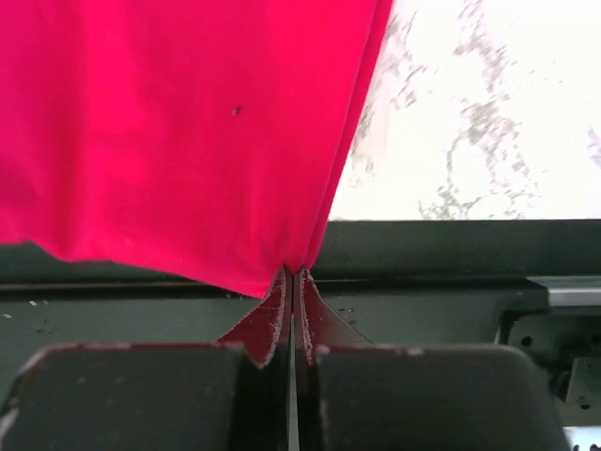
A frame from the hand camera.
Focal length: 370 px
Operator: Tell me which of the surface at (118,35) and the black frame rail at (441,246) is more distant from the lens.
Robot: the black frame rail at (441,246)
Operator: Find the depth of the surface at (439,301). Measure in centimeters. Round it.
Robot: 20 centimeters
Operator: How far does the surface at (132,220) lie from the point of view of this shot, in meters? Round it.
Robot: 0.17 meters
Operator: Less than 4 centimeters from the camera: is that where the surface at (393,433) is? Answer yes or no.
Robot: yes
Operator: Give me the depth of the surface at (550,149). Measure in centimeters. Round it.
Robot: 19 centimeters
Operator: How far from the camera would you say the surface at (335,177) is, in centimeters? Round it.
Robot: 17 centimeters
